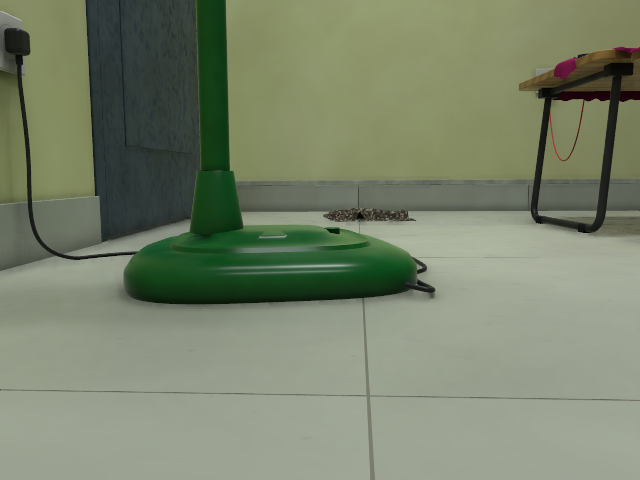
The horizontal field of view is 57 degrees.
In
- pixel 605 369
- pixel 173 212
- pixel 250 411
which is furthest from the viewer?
pixel 173 212

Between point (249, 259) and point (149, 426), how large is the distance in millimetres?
332

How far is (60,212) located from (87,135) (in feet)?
0.64

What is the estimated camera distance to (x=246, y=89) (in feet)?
6.91

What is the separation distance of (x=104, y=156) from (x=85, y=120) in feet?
0.33

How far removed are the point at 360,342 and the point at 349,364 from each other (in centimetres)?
5.6

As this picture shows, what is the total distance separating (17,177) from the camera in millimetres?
898

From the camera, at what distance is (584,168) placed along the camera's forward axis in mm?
2063

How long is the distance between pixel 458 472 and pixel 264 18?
203.1 centimetres

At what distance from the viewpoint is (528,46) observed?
2.03 meters

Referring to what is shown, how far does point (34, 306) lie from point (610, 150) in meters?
1.13

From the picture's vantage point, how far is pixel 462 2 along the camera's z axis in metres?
2.03

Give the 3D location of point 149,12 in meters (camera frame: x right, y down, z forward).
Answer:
(-0.423, -0.564, 1.456)

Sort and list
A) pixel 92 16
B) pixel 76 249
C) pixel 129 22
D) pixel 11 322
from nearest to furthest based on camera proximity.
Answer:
pixel 11 322 < pixel 76 249 < pixel 92 16 < pixel 129 22

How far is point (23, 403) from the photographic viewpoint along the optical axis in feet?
1.15

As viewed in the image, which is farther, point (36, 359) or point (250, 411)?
point (36, 359)

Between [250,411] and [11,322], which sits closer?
[250,411]

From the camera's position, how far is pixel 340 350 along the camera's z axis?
0.45 metres

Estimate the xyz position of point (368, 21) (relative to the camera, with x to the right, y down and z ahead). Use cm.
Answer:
(17.0, -76.4, 205.3)

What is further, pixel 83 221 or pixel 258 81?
pixel 258 81

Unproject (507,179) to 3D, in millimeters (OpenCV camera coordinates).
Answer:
(664, -214, 2079)

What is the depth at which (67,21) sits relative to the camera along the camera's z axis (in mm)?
1053

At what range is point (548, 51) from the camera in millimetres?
2027
